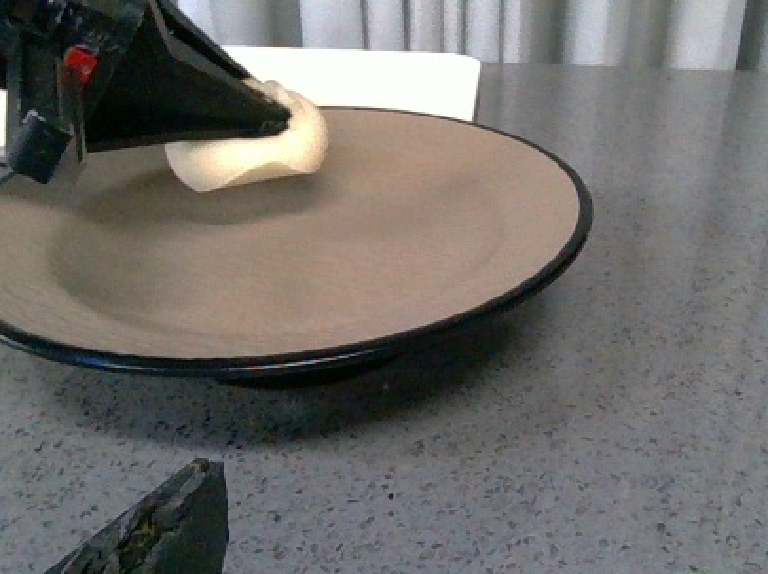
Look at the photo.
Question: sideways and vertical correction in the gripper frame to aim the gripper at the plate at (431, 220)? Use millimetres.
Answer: Move 19 mm left and 54 mm down.

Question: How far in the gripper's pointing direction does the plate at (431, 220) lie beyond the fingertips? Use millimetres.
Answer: Roughly 217 mm ahead of the tips.

